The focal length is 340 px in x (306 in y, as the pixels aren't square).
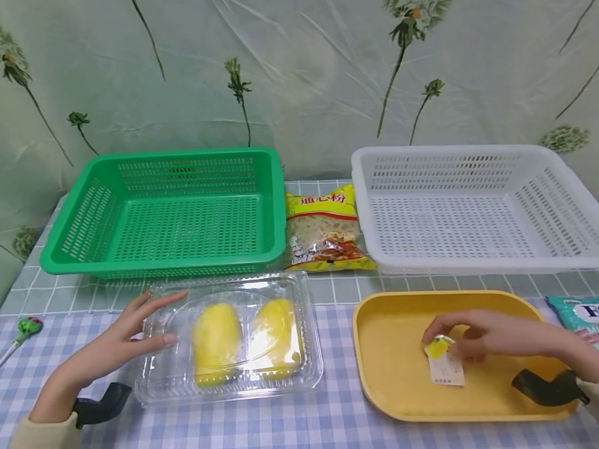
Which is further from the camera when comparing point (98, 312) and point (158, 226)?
point (158, 226)

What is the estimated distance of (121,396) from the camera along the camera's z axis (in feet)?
1.26

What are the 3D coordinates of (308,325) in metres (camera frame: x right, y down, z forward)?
(0.011, 0.152, 0.464)

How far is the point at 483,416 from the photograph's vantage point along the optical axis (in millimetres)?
437

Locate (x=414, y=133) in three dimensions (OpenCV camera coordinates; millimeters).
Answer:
(211, -186, 634)

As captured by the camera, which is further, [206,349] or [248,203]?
[248,203]

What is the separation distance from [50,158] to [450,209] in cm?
78.1

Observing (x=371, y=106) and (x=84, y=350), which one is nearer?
(x=84, y=350)

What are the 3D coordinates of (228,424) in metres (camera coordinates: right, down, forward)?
(-0.090, 0.280, 0.427)

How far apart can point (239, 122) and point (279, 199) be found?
0.653 ft

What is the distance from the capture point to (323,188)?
0.69 m

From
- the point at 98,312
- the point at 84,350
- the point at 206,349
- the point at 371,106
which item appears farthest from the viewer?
the point at 371,106

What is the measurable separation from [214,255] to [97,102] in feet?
1.17

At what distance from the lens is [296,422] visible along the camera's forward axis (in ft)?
1.41

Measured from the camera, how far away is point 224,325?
1.493ft

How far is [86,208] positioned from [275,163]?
1.087 feet

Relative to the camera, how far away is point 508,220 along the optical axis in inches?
24.98

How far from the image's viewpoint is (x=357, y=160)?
59.1cm

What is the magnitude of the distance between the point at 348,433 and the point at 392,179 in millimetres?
457

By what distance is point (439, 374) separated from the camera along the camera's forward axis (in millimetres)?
460

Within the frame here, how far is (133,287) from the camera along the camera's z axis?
21.43 inches

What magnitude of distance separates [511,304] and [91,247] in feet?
2.08

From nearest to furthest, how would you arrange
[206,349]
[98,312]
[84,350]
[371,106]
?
[84,350]
[206,349]
[98,312]
[371,106]
